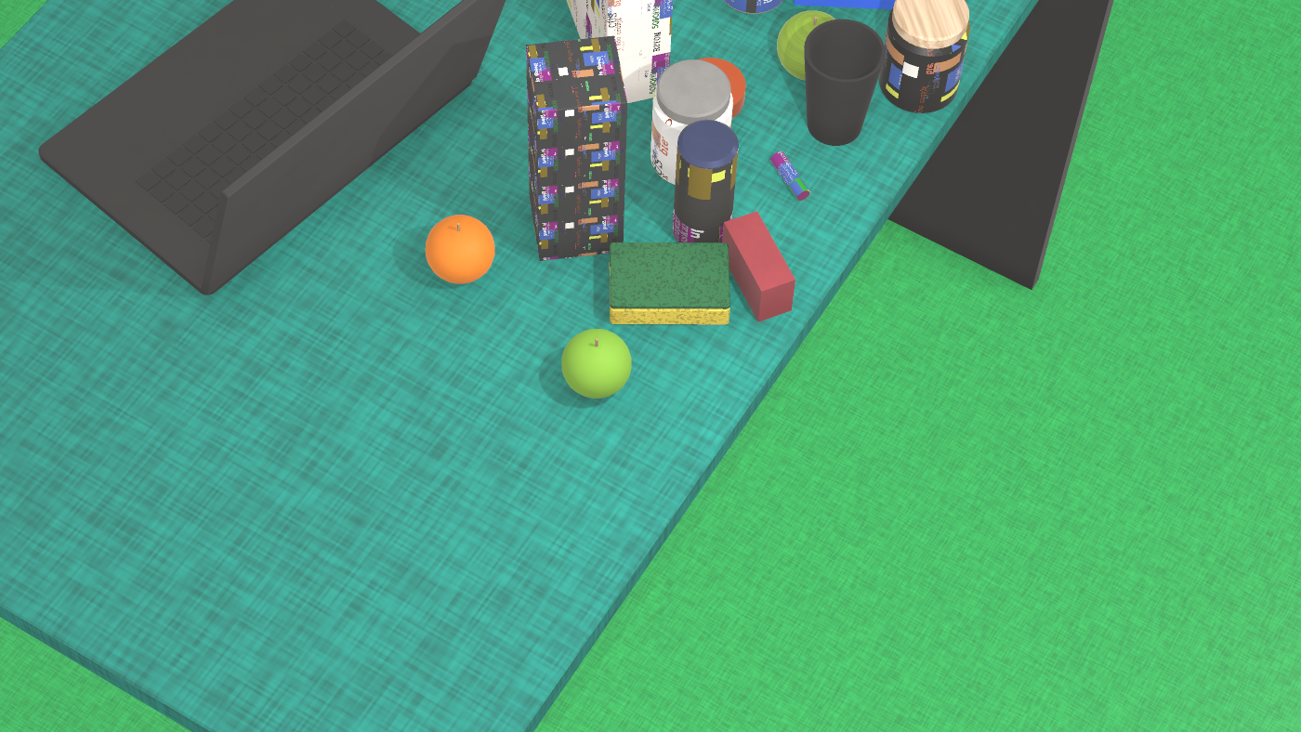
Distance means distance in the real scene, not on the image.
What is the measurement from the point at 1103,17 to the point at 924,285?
552 millimetres

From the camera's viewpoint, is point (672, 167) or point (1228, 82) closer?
point (672, 167)

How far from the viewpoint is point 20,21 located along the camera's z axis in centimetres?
350.0

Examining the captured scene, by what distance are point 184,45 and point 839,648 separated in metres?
1.088

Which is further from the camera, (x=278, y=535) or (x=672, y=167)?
(x=672, y=167)

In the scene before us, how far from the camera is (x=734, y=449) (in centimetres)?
316.8

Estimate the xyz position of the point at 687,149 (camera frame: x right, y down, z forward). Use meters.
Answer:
(0.032, -0.187, 2.232)

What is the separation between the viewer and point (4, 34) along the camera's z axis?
3.488 metres

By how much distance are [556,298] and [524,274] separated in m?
0.039

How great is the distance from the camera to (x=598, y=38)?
218.9cm

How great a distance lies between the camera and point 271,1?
2.467 m

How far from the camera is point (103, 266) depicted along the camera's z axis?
2312 millimetres

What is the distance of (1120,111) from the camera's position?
11.377 feet

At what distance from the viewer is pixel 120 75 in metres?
2.429

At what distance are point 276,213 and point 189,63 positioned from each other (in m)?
0.251

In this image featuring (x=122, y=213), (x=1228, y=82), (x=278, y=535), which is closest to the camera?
(x=278, y=535)

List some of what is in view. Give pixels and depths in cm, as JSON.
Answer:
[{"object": "can", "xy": [704, 181], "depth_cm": 224.2}, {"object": "box", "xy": [576, 146], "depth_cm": 219.2}]

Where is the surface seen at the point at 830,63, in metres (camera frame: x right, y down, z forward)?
(0.166, -0.279, 2.388)
